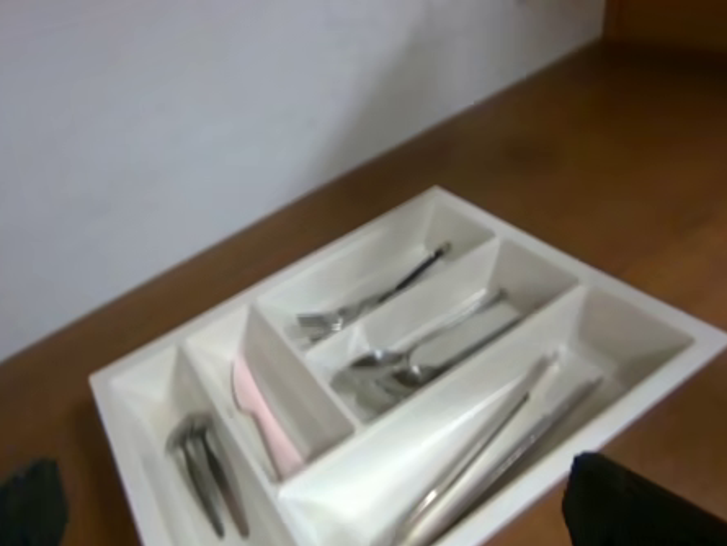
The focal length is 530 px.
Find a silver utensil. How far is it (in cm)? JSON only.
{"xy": [213, 484], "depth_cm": 44.2}
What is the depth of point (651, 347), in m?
0.424
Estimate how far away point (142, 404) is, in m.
0.520
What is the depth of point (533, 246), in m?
0.520
